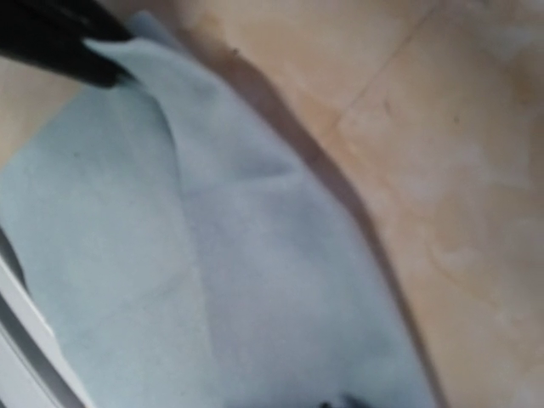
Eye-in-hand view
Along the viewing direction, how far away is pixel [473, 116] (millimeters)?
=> 88 millimeters
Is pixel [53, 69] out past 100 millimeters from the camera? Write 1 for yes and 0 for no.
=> 0
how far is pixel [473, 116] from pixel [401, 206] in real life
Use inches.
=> 1.0 inches
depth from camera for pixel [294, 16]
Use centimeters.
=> 9.9 centimeters
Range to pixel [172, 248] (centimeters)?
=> 10.7 centimeters
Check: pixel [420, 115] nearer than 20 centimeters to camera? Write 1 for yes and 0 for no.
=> 1
